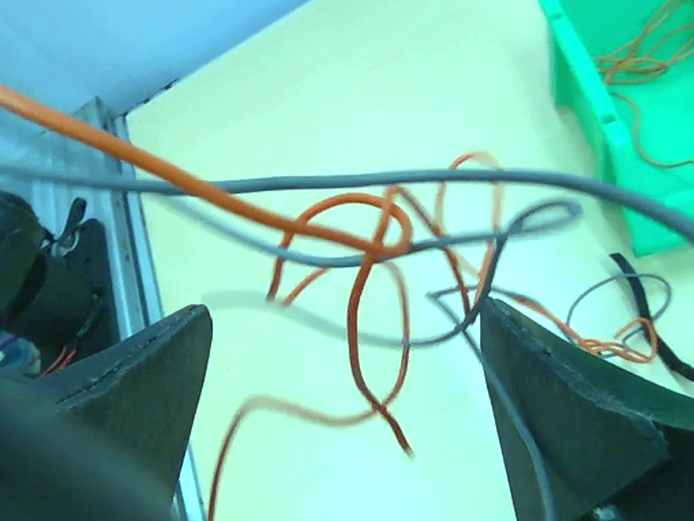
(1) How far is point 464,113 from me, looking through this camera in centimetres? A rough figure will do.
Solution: Estimated at 41 cm.
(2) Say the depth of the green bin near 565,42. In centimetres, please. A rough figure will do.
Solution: The depth is 31 cm.
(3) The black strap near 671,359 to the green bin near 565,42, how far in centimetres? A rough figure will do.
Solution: Roughly 19 cm in a straight line.
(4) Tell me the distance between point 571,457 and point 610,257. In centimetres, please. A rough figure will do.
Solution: roughly 27 cm
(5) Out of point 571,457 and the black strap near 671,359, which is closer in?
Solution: That would be point 571,457.
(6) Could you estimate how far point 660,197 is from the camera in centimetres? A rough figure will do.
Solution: 32 cm.
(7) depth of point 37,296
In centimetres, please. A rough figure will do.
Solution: Its depth is about 39 cm.
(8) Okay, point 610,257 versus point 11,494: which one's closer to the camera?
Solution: It looks like point 11,494 is nearer.
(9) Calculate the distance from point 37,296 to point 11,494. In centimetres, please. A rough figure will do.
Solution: roughly 37 cm
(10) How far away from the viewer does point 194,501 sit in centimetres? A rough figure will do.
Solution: The depth is 35 cm.
